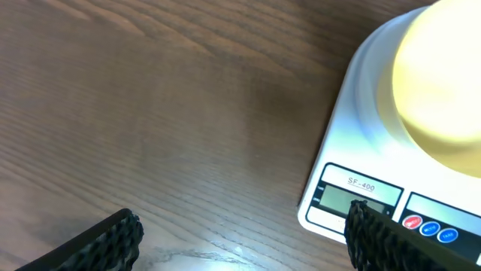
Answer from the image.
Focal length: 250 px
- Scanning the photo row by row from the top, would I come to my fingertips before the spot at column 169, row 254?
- Yes.
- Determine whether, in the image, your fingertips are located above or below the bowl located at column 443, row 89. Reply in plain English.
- The fingertips appear below the bowl located at column 443, row 89 in the image.
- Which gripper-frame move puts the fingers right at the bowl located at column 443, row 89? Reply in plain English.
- 16.0 centimeters to the right, 2.1 centimeters up and 11.8 centimeters forward in the gripper frame.
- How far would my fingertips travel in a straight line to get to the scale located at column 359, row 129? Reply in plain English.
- Roughly 15.7 centimeters.
